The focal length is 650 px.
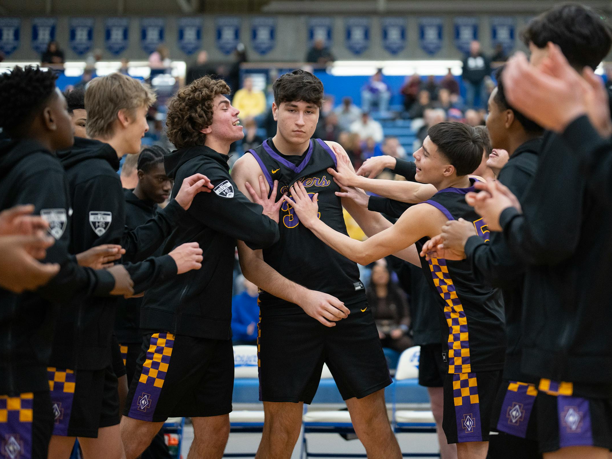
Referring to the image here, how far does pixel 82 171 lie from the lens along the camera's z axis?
121 inches

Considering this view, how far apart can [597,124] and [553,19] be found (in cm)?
60

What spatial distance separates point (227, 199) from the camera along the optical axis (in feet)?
12.0

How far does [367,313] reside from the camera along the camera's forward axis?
408cm

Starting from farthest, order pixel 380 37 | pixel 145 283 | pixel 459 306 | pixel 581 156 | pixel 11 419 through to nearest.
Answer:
1. pixel 380 37
2. pixel 459 306
3. pixel 145 283
4. pixel 11 419
5. pixel 581 156

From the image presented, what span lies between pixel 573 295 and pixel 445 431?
1660 mm

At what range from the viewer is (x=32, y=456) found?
240 centimetres

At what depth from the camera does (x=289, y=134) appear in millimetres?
4066

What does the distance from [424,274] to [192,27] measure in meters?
23.7

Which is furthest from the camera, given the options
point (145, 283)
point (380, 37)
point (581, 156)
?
point (380, 37)

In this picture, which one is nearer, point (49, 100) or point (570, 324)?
point (570, 324)

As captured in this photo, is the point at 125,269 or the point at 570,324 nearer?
the point at 570,324

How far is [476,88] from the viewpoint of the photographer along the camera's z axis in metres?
20.6

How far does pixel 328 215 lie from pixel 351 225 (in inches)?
335

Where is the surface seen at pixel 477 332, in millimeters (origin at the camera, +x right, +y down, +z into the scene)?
(958, 574, 3638)

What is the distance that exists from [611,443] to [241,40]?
981 inches

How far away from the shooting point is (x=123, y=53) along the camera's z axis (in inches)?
1004

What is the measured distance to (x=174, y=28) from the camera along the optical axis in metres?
25.6

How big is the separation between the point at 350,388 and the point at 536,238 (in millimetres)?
2066

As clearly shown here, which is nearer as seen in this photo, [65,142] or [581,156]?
[581,156]

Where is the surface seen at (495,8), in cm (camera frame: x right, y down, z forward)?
(753, -881, 2593)

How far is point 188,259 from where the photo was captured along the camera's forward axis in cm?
319

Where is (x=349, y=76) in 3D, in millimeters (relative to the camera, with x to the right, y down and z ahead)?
(1536, -5396, 22903)
